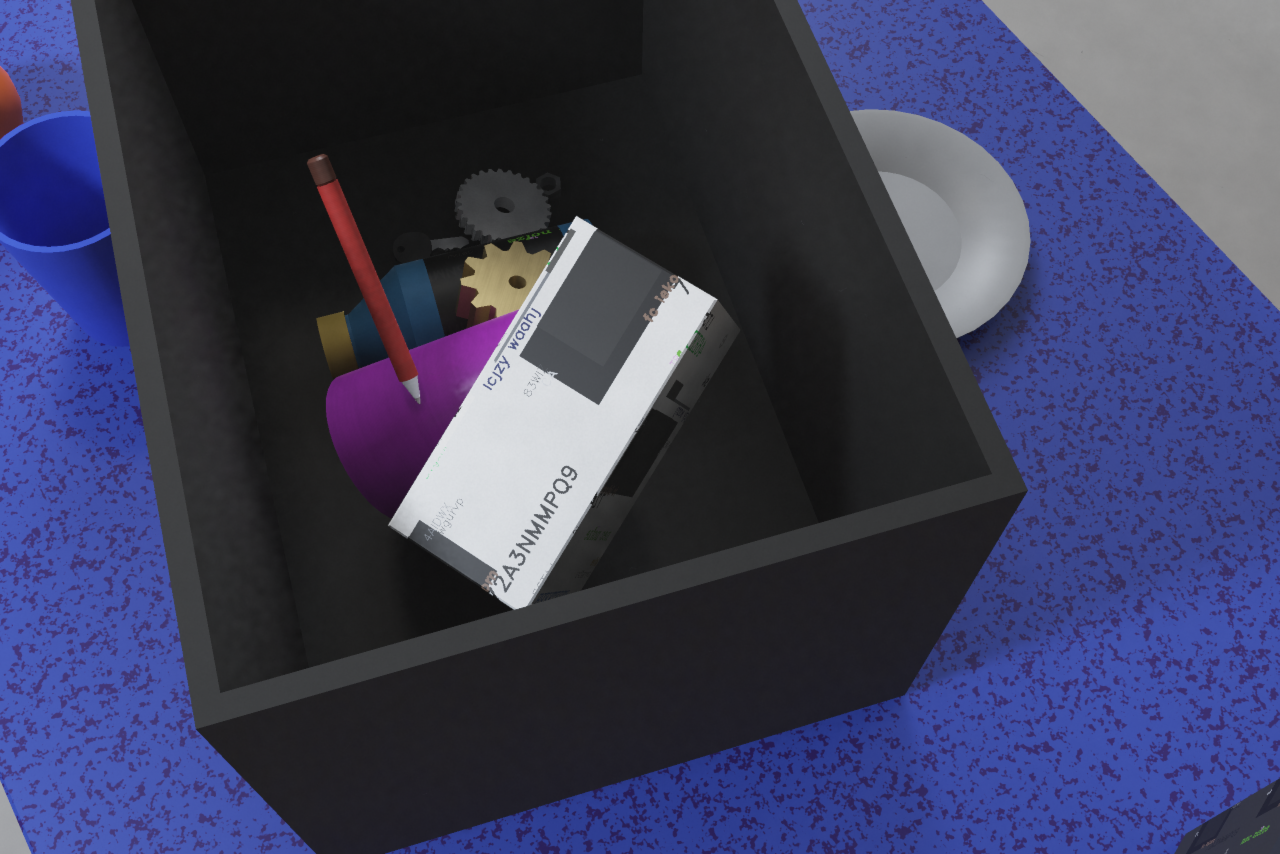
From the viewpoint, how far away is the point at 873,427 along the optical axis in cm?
56.2

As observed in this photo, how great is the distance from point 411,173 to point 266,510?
21.8 centimetres

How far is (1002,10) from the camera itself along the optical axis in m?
1.64

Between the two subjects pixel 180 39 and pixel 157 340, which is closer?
pixel 157 340

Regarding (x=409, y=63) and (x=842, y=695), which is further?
(x=409, y=63)

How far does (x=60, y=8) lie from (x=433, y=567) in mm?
414

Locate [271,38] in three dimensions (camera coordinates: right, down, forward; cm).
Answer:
(-17.8, -18.8, 70.0)

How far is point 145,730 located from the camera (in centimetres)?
63.7

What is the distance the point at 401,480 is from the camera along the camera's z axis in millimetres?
604

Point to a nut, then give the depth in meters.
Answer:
(549, 181), 0.768 meters

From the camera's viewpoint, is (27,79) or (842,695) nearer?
(842,695)

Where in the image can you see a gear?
[503, 194]

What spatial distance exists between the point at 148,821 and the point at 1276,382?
1.873ft

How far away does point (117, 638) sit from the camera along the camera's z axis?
656 mm

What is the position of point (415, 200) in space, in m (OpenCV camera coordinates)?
(-0.118, -0.119, 0.764)

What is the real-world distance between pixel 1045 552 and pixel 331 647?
0.33 m

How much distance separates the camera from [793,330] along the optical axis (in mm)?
638

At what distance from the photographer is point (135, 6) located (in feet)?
2.16

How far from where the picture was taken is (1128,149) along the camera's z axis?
154.8cm
